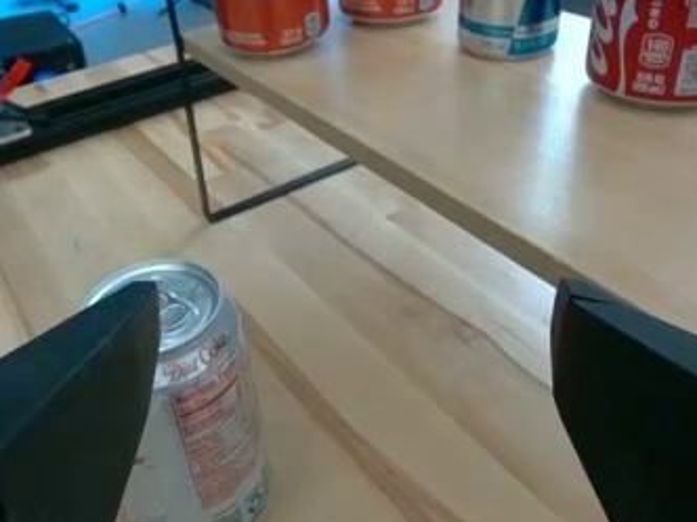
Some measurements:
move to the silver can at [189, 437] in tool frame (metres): 0.051 left; 0.114 down; 0.110 forward
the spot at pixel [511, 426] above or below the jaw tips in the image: below
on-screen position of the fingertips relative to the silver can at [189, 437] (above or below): above
